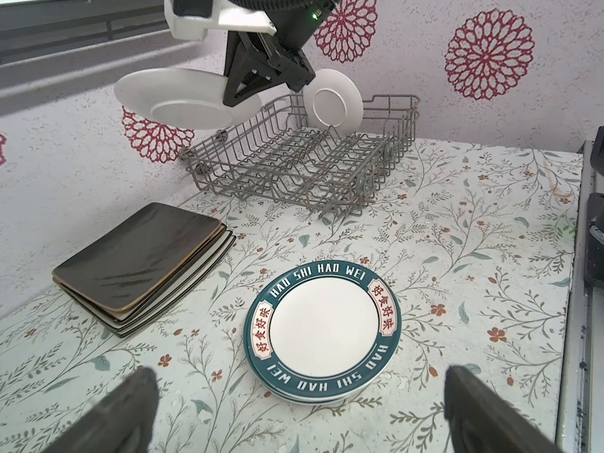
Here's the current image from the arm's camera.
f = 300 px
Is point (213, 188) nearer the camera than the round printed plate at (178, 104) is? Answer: no
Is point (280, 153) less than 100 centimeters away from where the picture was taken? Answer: yes
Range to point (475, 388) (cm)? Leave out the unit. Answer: 8.1
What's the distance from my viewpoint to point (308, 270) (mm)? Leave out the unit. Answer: 439
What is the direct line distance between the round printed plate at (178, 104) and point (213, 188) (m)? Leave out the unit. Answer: 0.406
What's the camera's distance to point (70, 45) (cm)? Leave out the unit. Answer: 45.6
